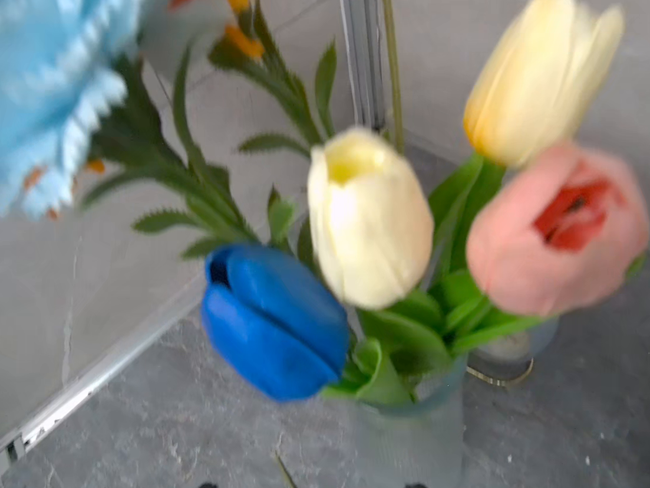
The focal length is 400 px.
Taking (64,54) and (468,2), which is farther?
(468,2)

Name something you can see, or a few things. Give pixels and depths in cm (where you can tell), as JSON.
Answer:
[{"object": "dark-blue tulip", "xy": [272, 326], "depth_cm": 8.7}, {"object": "frosted vase", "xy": [407, 441]}, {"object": "pink tulip", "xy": [558, 230], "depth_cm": 8.1}]

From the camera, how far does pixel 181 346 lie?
454 mm

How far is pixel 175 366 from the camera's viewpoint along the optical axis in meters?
0.439

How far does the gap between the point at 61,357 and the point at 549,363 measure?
555 millimetres

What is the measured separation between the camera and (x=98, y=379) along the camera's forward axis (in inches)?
17.99

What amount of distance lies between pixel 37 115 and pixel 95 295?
47.6cm

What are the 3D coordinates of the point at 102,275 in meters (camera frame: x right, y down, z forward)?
(-0.270, 0.037, 0.470)

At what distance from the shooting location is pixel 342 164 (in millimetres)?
88

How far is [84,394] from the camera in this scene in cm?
44.2

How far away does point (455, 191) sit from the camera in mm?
141

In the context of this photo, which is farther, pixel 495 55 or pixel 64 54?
pixel 495 55

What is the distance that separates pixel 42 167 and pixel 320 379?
7.1 cm

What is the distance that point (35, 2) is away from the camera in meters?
0.071

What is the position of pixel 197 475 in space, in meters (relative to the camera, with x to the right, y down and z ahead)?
(-0.122, 0.206, 0.359)

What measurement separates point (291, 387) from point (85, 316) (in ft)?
1.595

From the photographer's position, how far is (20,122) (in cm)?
6.9

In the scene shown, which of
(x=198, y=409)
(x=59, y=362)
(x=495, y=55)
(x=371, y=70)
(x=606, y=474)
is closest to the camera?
(x=495, y=55)
